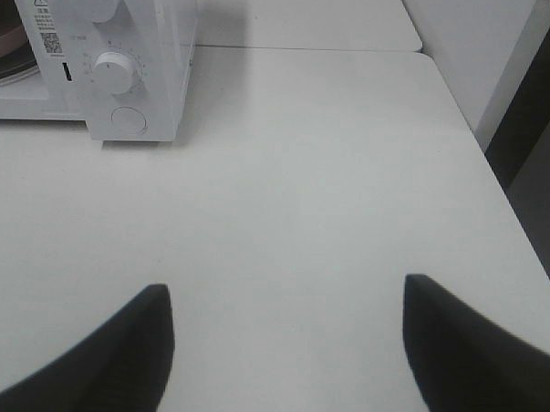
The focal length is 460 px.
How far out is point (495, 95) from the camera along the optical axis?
0.544 m

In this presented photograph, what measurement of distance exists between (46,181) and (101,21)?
7.30 inches

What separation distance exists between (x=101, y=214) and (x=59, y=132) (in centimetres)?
14.6

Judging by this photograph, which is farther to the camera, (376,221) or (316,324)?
(376,221)

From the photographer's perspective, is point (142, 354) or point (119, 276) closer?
point (142, 354)

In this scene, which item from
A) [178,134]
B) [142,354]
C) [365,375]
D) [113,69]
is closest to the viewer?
[142,354]

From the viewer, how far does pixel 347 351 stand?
373 mm

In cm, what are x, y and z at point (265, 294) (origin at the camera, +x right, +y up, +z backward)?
(-0.8, -7.8, -40.4)

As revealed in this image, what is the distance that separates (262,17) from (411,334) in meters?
0.717

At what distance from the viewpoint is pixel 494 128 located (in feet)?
1.898

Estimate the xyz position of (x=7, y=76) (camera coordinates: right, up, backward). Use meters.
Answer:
(-0.299, 0.146, -0.516)

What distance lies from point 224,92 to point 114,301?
318 millimetres

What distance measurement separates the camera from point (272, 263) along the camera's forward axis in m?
0.426

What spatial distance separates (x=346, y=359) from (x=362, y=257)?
0.334 feet

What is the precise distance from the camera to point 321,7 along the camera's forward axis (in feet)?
2.539

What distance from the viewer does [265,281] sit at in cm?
41.3

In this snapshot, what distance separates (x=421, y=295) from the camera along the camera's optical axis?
0.102 m

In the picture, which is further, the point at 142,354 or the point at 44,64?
the point at 44,64

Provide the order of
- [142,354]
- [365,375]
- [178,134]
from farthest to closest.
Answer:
1. [178,134]
2. [365,375]
3. [142,354]

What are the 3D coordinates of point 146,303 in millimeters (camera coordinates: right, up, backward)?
(-29, -22, -106)

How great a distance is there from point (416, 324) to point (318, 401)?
0.266 meters

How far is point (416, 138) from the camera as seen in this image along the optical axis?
0.555 metres

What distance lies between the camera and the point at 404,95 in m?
0.615
